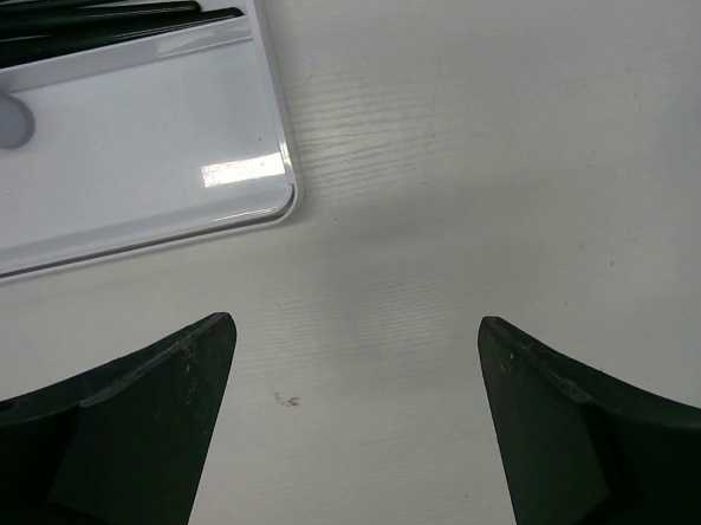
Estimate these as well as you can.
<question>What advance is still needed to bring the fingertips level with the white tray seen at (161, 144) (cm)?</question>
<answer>15.2</answer>
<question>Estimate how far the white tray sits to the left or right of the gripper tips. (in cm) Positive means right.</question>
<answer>-12.3</answer>
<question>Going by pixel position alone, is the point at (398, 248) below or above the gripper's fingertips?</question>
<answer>above</answer>
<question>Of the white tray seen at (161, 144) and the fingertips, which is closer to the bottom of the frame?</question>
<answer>the fingertips</answer>
